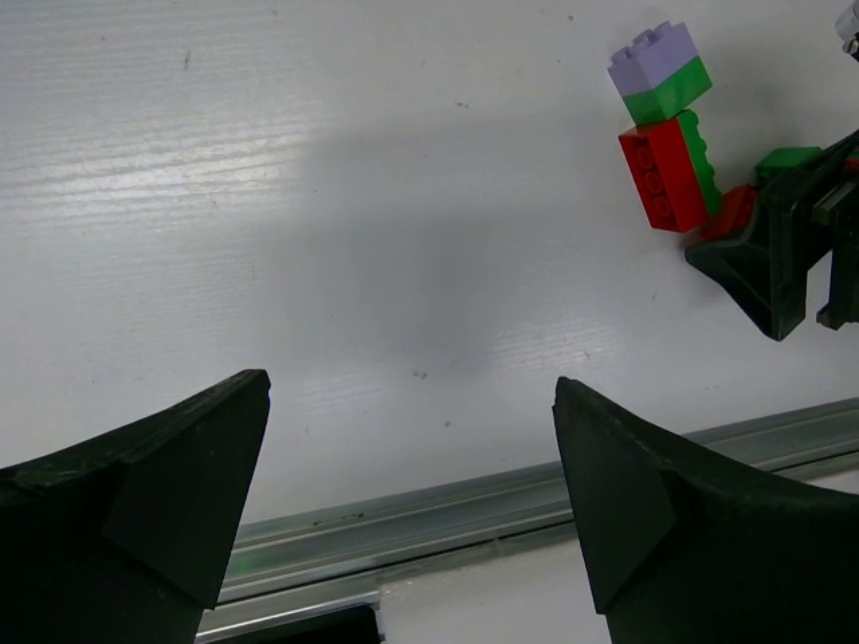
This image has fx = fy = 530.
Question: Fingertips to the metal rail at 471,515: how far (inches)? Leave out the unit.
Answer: 10.0

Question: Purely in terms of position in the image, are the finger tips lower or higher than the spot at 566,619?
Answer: higher

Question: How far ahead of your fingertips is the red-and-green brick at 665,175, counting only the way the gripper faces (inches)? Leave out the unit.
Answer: 6.9

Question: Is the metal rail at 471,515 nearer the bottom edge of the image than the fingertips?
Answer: yes

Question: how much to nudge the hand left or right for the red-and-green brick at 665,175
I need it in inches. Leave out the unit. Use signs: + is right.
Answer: 5.4

